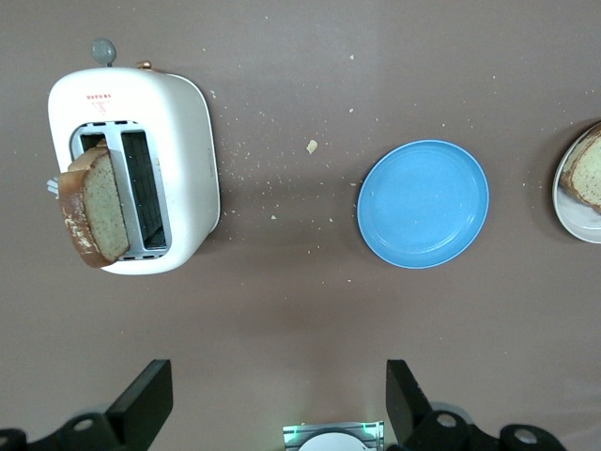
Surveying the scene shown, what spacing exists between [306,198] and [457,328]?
0.356 m

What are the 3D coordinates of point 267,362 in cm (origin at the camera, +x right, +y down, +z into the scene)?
(-6.6, 23.8, 65.2)

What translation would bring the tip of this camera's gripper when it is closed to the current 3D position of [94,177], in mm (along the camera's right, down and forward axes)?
(-187, -112, 176)

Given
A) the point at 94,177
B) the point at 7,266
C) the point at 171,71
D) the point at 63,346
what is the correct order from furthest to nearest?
the point at 63,346
the point at 7,266
the point at 171,71
the point at 94,177

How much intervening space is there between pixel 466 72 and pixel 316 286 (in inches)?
15.29

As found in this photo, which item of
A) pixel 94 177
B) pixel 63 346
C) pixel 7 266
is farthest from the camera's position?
pixel 63 346

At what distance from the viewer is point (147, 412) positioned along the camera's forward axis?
0.127 m

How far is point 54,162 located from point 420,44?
54.8 cm

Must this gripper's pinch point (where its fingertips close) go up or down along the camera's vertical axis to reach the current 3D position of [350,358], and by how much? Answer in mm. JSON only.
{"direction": "down", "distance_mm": 169}

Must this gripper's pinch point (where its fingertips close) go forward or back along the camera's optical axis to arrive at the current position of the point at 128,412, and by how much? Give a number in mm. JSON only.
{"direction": "back", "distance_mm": 50}

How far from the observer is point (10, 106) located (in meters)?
0.504

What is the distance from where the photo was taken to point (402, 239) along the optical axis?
0.577m

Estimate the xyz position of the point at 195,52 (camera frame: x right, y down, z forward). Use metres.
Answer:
(-0.146, -0.240, 0.489)

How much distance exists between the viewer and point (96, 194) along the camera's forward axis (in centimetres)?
34.2

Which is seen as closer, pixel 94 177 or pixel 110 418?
pixel 110 418

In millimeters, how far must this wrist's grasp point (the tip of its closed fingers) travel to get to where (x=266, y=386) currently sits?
557

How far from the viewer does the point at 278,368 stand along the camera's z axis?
65.7 cm

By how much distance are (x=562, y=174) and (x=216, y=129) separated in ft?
1.676

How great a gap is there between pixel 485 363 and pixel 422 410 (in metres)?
0.654

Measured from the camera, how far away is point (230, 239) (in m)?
0.575

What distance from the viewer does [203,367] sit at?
2.142 feet

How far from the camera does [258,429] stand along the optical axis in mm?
703

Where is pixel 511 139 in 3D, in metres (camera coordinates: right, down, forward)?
(0.309, -0.134, 0.538)

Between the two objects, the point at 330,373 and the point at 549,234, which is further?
the point at 330,373

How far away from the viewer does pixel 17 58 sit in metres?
0.486

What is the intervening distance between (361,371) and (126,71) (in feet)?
1.928

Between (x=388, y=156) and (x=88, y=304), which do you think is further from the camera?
(x=88, y=304)
